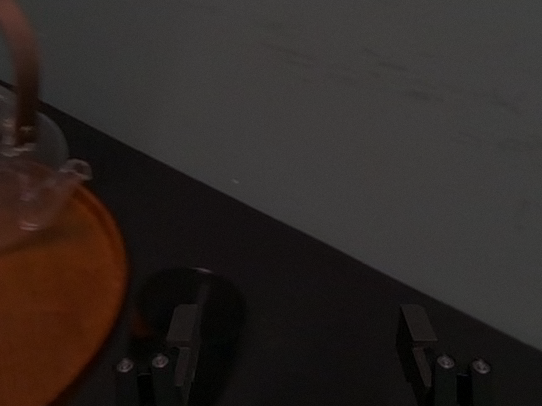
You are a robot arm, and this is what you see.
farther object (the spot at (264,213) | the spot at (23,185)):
The spot at (264,213)
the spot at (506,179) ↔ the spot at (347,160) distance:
13.6 cm
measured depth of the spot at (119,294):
34.5 cm
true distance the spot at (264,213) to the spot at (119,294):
20.5 cm
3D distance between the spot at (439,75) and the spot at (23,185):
32.7 cm
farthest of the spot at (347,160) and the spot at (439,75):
The spot at (347,160)
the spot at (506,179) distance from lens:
40.4 cm
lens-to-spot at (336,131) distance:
45.3 cm
